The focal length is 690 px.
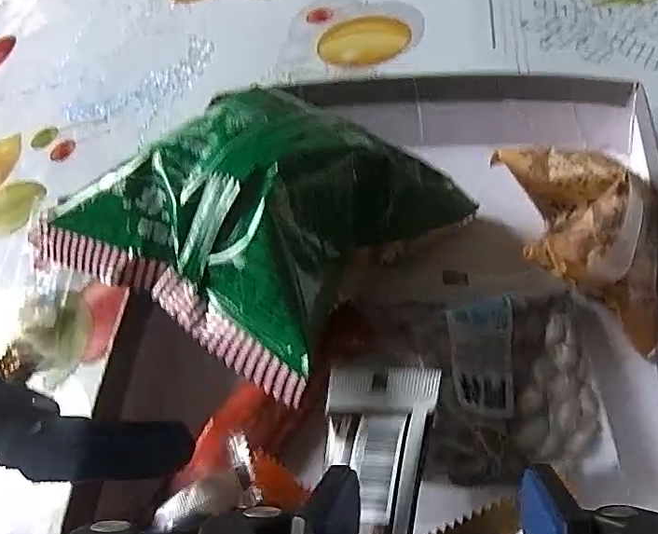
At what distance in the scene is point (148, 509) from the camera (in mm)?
223

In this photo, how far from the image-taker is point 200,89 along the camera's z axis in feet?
1.280

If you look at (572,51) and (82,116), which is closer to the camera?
(572,51)

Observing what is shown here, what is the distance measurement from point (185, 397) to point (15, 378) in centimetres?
9.1

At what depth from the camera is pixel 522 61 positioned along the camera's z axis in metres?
0.346

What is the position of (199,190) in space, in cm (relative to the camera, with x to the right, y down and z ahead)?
(-4.0, -2.3, 21.0)

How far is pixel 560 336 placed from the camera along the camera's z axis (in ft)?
0.734

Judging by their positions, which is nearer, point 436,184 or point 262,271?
point 262,271

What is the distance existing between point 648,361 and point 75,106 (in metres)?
0.359

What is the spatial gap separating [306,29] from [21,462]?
0.317 metres

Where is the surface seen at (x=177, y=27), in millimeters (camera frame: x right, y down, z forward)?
(-106, -161, 444)

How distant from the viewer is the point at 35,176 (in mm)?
379

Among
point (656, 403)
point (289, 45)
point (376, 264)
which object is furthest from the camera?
point (289, 45)

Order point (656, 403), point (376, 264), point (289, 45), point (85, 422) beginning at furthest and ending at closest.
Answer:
point (289, 45)
point (376, 264)
point (656, 403)
point (85, 422)

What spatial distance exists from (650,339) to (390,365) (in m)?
0.095

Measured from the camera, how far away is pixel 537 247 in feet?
0.778

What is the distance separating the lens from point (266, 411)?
23.7cm

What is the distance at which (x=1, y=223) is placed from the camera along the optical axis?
1.187 ft

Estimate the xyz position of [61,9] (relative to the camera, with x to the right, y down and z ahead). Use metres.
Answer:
(-0.223, -0.209, 0.513)

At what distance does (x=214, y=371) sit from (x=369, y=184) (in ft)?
0.308

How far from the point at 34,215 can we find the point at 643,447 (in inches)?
12.52

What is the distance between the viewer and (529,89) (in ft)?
0.939

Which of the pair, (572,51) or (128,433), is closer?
(128,433)
